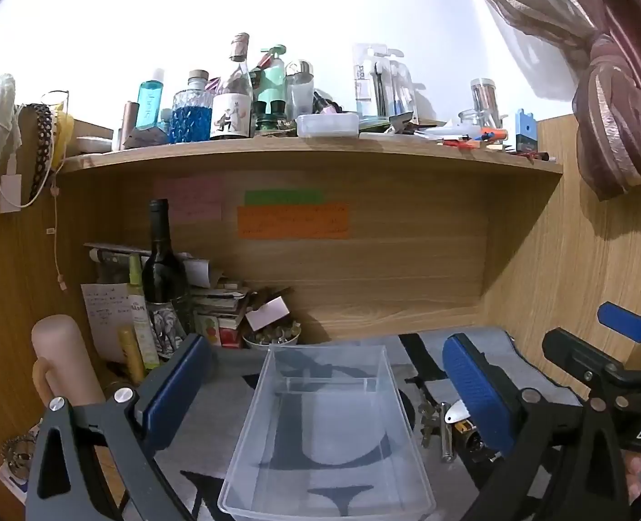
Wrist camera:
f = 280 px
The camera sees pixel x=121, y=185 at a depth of 460 millimetres.
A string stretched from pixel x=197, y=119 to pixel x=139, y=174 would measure 270 millimetres.
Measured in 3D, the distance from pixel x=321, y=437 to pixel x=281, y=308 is 233 millimetres.
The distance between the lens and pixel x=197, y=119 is 295 millimetres.
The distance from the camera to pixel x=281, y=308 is 471 millimetres.
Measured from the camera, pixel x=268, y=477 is 229 millimetres away.
